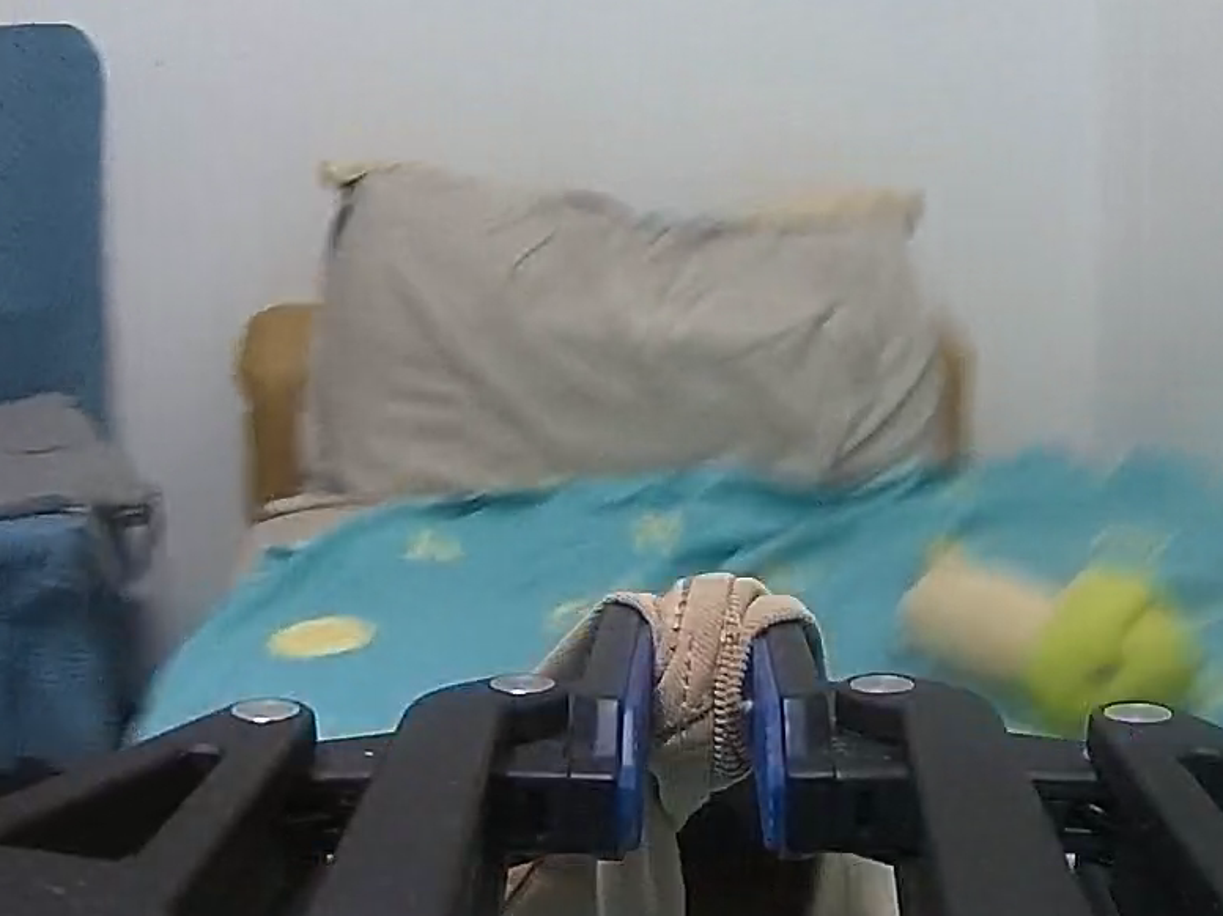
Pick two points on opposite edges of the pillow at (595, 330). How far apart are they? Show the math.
Real size ≈ 67.8 cm
Endpoints: (315, 330), (937, 330)
Size in pixels = 937 - 315 = 622 px
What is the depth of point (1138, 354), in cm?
147.5
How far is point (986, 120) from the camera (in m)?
1.488
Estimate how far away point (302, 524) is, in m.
1.050
